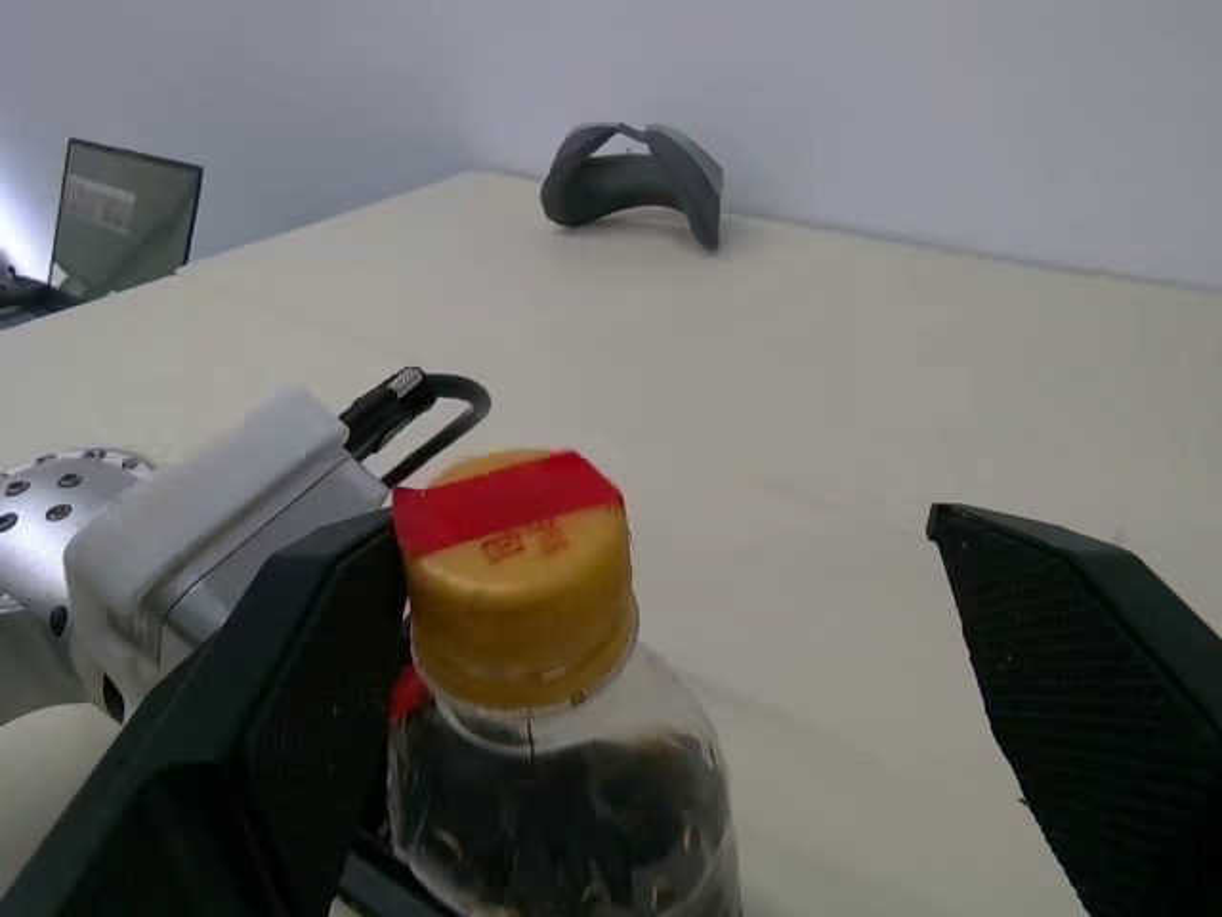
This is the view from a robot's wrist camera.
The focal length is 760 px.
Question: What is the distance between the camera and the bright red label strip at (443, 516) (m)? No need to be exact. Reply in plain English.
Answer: The camera is separated from the bright red label strip at (443, 516) by 0.09 metres.

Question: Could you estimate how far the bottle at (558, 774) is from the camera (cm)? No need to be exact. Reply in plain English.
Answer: The camera is separated from the bottle at (558, 774) by 10 centimetres.

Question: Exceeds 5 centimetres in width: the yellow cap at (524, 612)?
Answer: no

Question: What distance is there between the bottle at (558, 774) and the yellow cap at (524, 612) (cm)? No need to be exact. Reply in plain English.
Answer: The real-world distance between the bottle at (558, 774) and the yellow cap at (524, 612) is approximately 3 centimetres.

